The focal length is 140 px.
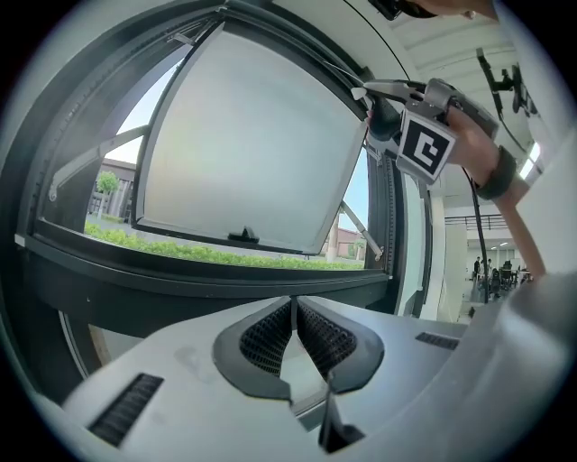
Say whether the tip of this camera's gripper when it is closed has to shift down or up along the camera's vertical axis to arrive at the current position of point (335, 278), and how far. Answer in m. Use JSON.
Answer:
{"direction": "down", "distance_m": 0.043}

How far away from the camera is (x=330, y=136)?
533 millimetres

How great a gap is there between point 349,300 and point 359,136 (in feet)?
2.40

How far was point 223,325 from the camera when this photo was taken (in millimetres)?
61

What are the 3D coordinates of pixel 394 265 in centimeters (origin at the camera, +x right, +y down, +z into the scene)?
(36.3, 12.9, 40.7)

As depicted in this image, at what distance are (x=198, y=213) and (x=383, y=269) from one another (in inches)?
25.90

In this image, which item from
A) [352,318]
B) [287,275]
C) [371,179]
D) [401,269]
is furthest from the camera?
[371,179]

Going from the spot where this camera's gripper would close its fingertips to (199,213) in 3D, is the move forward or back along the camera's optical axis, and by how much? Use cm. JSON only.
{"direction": "forward", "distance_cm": 29.6}

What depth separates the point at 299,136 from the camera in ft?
1.57

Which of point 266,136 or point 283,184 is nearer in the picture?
point 266,136

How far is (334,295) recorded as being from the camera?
0.782 feet

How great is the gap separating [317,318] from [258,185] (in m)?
0.47

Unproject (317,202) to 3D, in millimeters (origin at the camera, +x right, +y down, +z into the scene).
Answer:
(121, -124, 617)

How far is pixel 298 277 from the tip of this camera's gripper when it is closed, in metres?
0.10

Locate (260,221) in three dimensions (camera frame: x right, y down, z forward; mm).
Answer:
(-122, -30, 518)

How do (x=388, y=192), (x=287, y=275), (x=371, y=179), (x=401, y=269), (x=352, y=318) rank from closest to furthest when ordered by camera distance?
(x=352, y=318) → (x=287, y=275) → (x=401, y=269) → (x=388, y=192) → (x=371, y=179)

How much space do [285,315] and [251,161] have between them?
0.47 metres

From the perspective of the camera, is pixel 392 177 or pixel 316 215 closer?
pixel 392 177

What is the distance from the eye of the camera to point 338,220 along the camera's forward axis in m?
0.67

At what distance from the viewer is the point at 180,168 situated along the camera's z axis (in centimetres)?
33.4

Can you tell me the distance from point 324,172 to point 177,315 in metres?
0.65

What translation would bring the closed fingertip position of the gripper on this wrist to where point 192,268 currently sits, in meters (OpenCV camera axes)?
(-0.117, -0.010, 0.018)

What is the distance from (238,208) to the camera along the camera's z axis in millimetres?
465

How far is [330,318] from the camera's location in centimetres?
6.9

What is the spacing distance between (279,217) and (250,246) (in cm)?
16.5

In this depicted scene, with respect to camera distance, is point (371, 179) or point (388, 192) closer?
point (388, 192)

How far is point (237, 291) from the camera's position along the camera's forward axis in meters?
0.15
